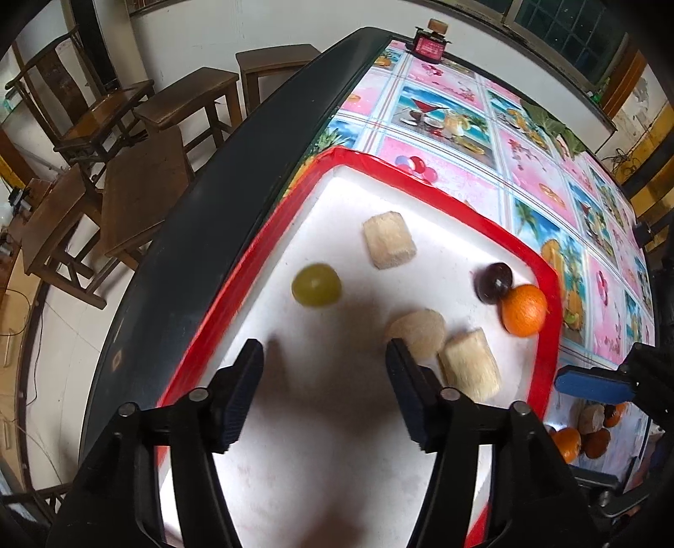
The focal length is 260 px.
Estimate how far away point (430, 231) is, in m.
0.173
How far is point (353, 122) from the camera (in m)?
0.216
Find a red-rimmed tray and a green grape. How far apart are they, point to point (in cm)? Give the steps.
Red-rimmed tray: at (324, 457), depth: about 11.6 cm
Green grape: at (316, 286), depth: about 13.7 cm
Difference across the image: about 9.3 cm
Depth difference = 13.7 - 11.6 = 2.1 cm
Total distance = sqrt(difference across the image^2 + depth difference^2) = sqrt(9.3^2 + 2.1^2) = 9.5 cm
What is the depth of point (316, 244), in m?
0.162
